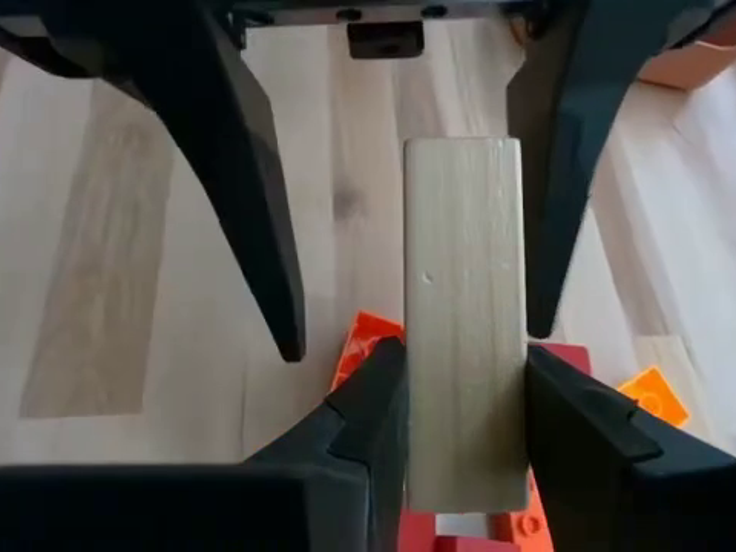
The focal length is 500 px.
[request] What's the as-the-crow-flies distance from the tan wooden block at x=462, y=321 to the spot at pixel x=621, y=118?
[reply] 352 mm.
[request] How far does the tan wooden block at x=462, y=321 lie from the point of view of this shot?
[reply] 99 mm.
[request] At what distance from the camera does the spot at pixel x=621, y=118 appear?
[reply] 371 mm.
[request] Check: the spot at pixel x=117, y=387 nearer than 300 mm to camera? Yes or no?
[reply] Yes.
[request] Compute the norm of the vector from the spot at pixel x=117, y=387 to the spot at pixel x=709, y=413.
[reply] 312 mm.
